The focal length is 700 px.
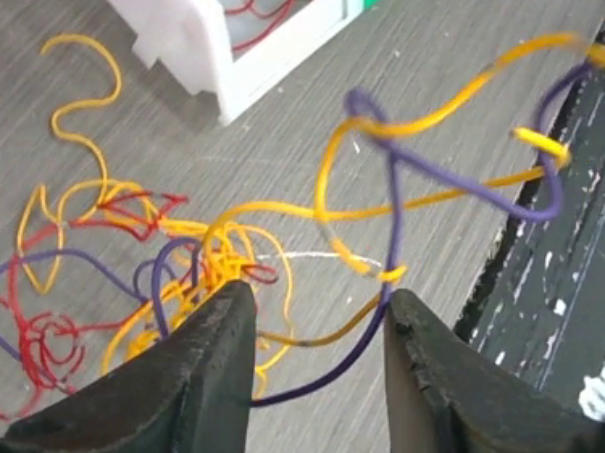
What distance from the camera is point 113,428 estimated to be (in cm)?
7.5

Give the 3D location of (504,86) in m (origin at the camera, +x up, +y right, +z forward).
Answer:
(0.102, 0.146, 0.497)

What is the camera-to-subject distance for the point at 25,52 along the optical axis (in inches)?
13.66

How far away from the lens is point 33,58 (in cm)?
34.8

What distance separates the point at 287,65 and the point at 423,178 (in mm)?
123

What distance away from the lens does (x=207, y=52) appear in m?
0.32

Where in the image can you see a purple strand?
(396, 208)

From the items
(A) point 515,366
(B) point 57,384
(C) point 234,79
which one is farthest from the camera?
(A) point 515,366

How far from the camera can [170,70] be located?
37.7 cm

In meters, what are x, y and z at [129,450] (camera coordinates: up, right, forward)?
(-0.020, -0.015, 0.062)

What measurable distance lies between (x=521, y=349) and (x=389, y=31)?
226mm

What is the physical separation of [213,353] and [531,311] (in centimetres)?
39.4

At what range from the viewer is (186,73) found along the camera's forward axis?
0.36 metres

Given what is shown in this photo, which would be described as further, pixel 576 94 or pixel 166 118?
pixel 576 94

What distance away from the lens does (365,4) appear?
1.346ft

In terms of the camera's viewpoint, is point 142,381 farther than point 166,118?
No

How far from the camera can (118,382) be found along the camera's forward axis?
9.3 centimetres

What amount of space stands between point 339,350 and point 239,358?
0.28m
